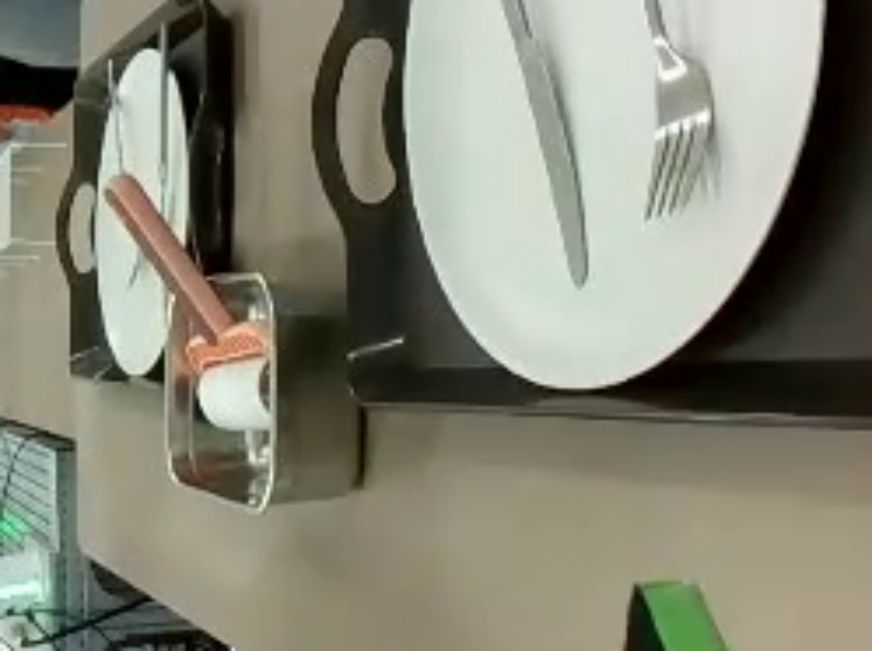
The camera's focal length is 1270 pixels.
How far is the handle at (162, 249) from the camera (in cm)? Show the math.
Real span ≈ 10.9 cm
Edges: (115, 181), (223, 335)
Span in pixels = sqrt((223 - 115)^2 + (335 - 181)^2) = 188 px
Depth = focal length * real span / span in pixels = 1270 * 10.9 / 188 = 73.6 cm
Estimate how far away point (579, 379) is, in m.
0.457
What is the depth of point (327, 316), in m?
0.666
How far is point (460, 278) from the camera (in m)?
0.536
